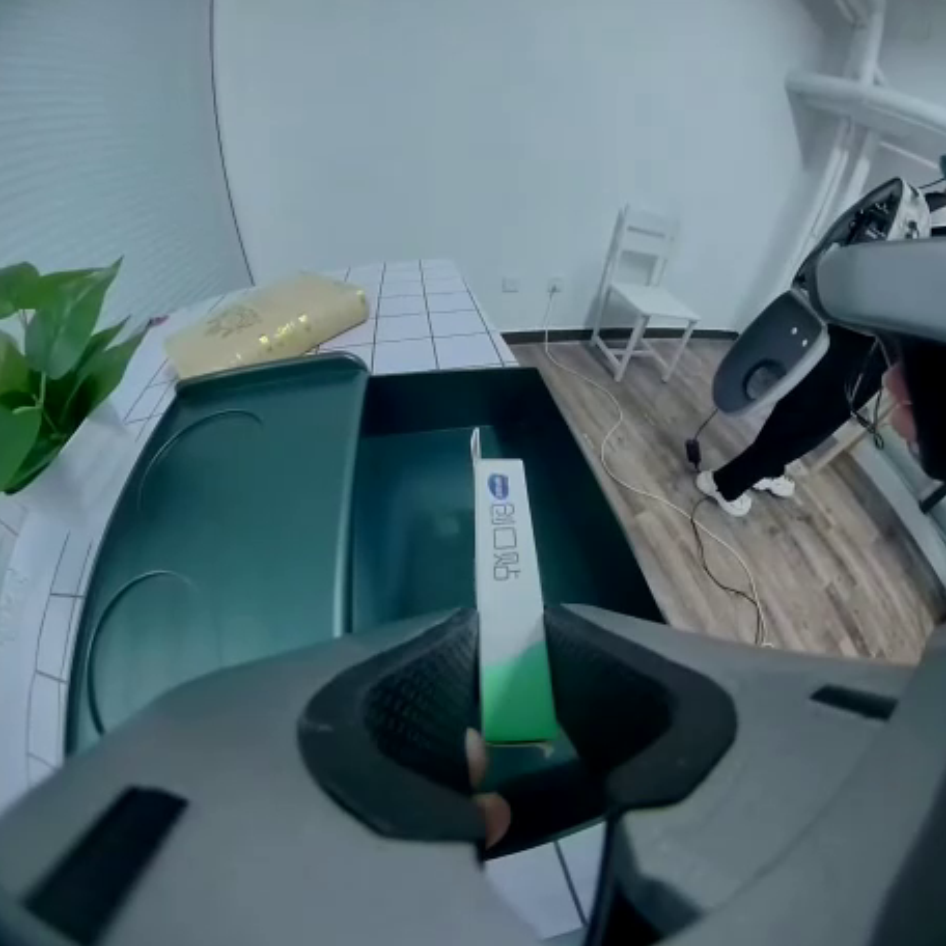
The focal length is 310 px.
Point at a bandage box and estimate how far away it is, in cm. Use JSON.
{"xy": [507, 588], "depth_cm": 10.4}
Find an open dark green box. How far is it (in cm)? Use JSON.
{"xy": [436, 532], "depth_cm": 19.5}
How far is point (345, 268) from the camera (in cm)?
50.5
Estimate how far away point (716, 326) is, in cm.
234.7
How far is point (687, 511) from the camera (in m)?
1.229
